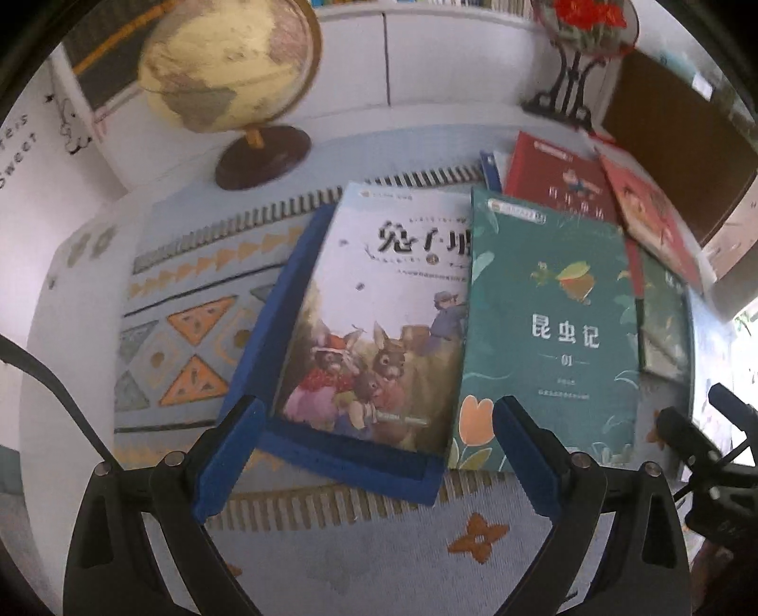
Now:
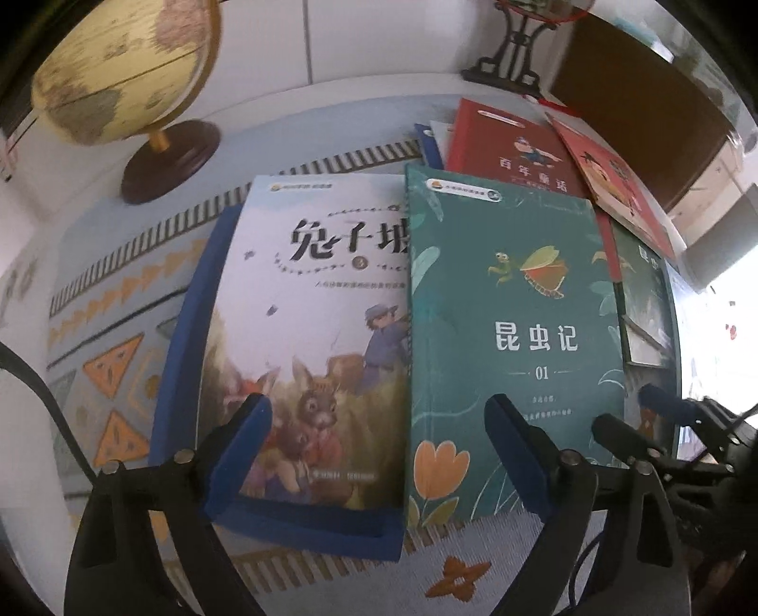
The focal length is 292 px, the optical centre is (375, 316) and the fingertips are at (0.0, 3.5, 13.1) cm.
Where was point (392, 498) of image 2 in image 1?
[439, 441]
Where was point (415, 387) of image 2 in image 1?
[467, 356]
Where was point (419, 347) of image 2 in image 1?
[472, 326]
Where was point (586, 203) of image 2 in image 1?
[618, 230]
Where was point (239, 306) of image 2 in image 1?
[333, 280]
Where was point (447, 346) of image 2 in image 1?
[494, 326]
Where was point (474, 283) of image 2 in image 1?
[519, 284]
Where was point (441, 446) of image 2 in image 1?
[482, 401]
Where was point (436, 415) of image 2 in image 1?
[480, 377]
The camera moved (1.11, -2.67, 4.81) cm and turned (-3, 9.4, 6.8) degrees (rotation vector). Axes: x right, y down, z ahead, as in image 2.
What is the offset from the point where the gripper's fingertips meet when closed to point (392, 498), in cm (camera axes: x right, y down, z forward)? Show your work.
Same point in image 1: (439, 441)
Lens distortion: too large to triangulate
Depth ≈ 13.1 cm
Right of the camera ≈ 0.9 cm
Down from the camera ≈ 9.5 cm
From the fingertips = (right, down, depth) − fingertips = (0.9, 9.5, 13.1) − (0.0, 3.5, 13.1) = (0.9, 6.0, 0.0) cm
Between the fingers? no
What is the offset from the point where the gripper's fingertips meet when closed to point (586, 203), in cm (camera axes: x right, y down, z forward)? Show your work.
Same point in image 1: (618, 230)
Lens distortion: too large to triangulate
Depth ≈ 19.0 cm
Right of the camera ≈ 18.3 cm
Down from the camera ≈ -9.8 cm
From the fingertips = (right, down, depth) − fingertips = (18.3, -9.8, 19.0) − (0.0, 3.5, 13.1) = (18.3, -13.3, 5.9) cm
Between the fingers? no
